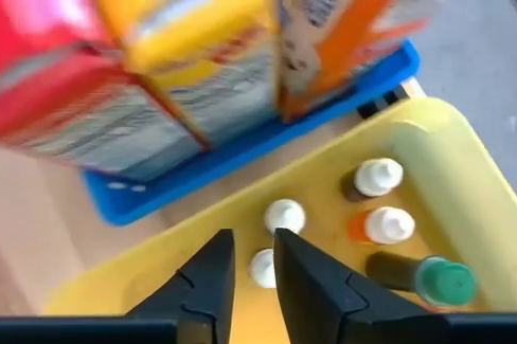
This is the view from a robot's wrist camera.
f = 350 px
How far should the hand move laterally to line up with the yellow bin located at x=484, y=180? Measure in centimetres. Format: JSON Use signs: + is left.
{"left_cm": -9.3}
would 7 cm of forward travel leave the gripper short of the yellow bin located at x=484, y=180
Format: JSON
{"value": false}
